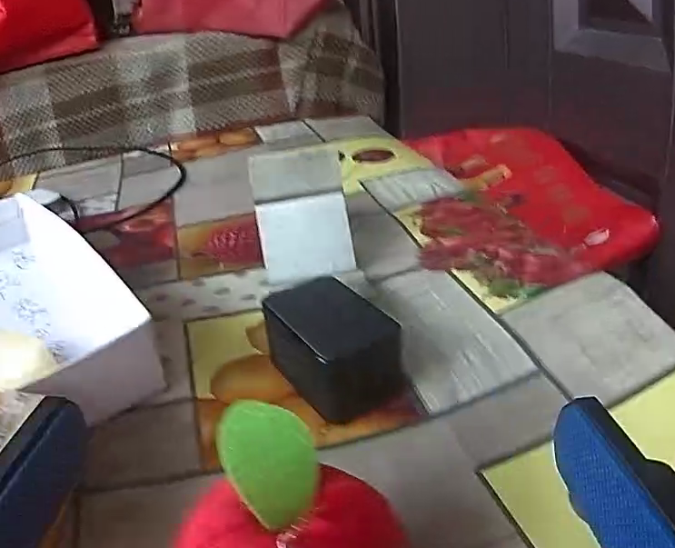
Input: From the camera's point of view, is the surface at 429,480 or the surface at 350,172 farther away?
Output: the surface at 350,172
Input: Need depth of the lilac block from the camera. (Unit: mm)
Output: not in this picture
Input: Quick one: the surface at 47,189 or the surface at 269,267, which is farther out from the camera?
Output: the surface at 47,189
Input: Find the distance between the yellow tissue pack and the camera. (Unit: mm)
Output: not in view
